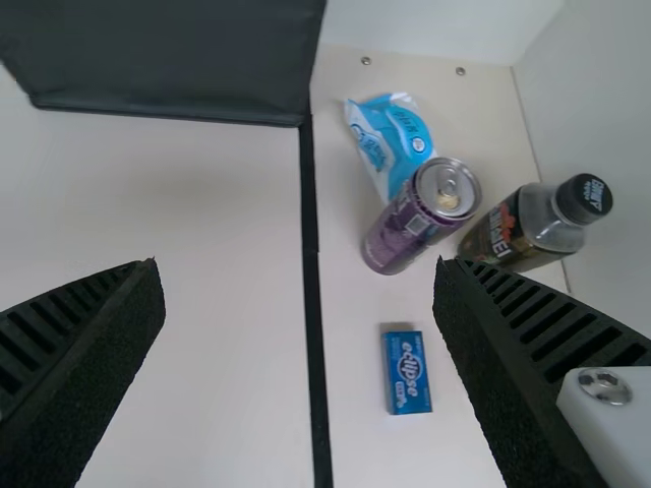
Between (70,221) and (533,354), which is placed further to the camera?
(70,221)

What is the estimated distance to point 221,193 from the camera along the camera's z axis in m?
0.426

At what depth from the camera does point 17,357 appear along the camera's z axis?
7.4 centimetres

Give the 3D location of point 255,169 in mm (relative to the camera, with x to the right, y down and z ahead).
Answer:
(-78, -82, 444)

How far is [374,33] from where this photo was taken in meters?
0.516

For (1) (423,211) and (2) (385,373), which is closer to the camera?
(1) (423,211)

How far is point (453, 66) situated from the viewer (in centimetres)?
55.9

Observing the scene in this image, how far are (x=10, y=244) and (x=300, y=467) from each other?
33.6 cm

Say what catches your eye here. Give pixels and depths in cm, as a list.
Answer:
- small box [407, 373]: 38.2 cm
- dark bottle [524, 229]: 34.8 cm

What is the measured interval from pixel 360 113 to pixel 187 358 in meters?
0.309

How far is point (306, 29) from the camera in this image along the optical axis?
0.350 m

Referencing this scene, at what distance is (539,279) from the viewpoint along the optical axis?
47.0 centimetres

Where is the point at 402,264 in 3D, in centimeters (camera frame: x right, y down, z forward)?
(7.5, 2.1, 39.7)

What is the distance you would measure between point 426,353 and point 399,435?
8.5 cm

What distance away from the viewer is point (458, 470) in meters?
0.380

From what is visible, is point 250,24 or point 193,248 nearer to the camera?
point 250,24

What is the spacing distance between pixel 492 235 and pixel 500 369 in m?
0.341

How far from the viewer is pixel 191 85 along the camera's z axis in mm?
404
